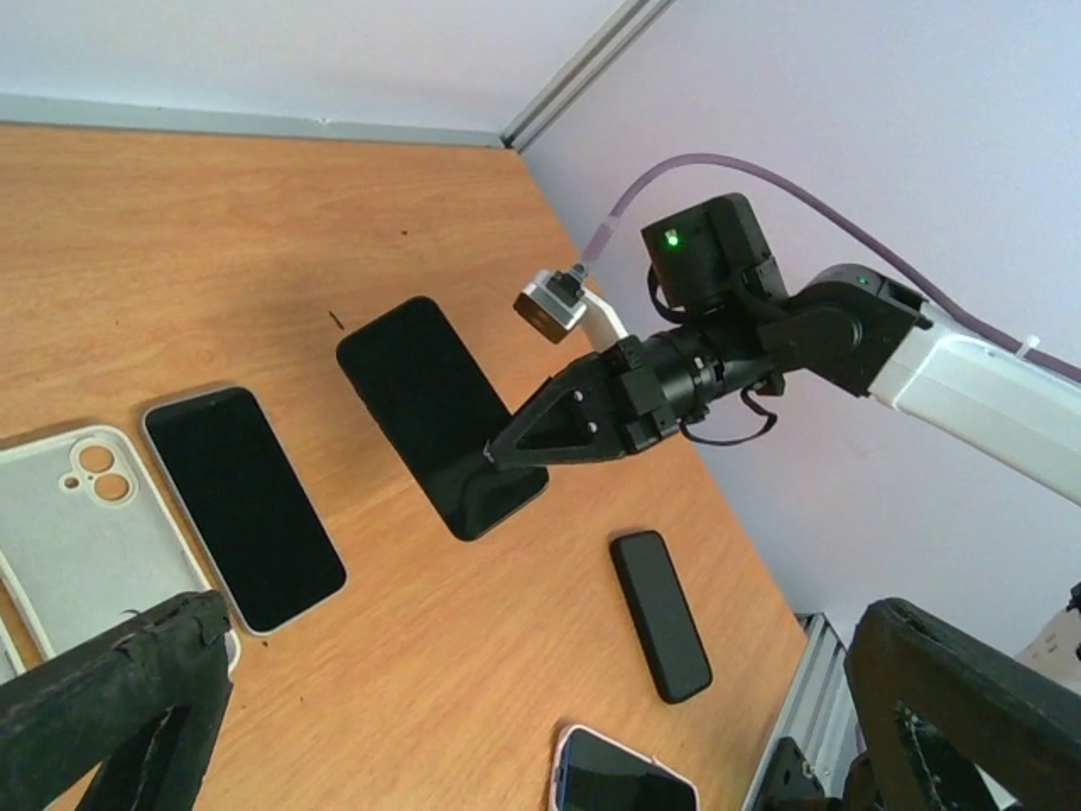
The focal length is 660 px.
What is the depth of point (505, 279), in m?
0.690
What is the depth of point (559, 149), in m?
0.837
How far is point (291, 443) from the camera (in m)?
0.438
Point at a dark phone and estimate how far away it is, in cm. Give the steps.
Pixel: (654, 595)
Edge pixels: (632, 535), (690, 697)
Span in pixels = √((690 − 632)² + (697 − 535)²) = 172 px
Physical span ≈ 14.8 cm
Depth = focal length × physical span / span in pixels = 660 × 14.8 / 172 = 56.8 cm
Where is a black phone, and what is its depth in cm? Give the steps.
Pixel: (230, 473)
Edge pixels: (191, 398), (303, 612)
Span in pixels = √((303 − 191)² + (612 − 398)²) = 242 px
Physical span ≈ 14.5 cm
Depth = focal length × physical span / span in pixels = 660 × 14.5 / 242 = 39.5 cm
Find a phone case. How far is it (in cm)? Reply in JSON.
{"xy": [95, 553], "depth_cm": 33.2}
